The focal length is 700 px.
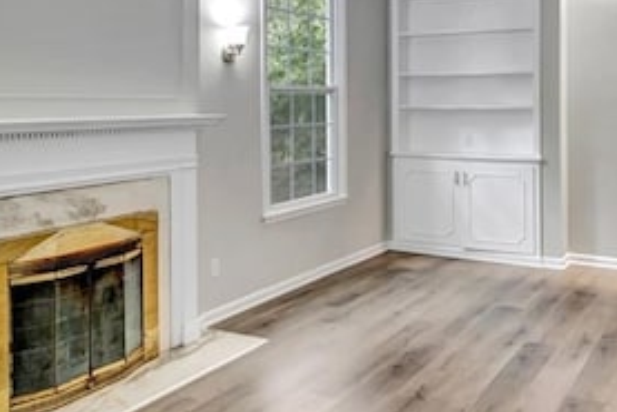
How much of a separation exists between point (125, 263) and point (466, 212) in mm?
3260

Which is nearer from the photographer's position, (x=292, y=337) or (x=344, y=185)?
(x=292, y=337)

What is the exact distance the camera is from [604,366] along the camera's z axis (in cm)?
368

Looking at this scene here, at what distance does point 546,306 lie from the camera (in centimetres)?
470

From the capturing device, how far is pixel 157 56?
3853 millimetres

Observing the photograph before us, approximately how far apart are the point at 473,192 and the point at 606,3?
1.92m

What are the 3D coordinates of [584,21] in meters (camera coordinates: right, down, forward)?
(2.31, -1.54, 5.53)

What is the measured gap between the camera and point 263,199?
478cm

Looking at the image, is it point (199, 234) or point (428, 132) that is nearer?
point (199, 234)

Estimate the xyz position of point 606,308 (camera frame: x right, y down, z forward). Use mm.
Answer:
(1981, 664, 4626)

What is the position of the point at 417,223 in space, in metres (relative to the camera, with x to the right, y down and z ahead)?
(0.99, 0.14, 6.25)

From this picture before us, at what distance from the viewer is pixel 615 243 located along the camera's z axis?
222 inches

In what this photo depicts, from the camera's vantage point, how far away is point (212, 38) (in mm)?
4190

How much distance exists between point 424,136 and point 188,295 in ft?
10.1

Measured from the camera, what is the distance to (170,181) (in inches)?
154

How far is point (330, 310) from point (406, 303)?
53cm

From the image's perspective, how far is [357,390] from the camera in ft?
11.4

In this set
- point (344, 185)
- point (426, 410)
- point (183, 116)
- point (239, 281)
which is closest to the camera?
point (426, 410)

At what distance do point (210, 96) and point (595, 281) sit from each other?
3214 millimetres

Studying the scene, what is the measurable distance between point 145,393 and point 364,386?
1.03m

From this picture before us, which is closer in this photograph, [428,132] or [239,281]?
[239,281]

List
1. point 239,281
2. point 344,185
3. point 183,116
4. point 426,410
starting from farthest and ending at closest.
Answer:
point 344,185 > point 239,281 > point 183,116 > point 426,410

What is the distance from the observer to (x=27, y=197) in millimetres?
3176
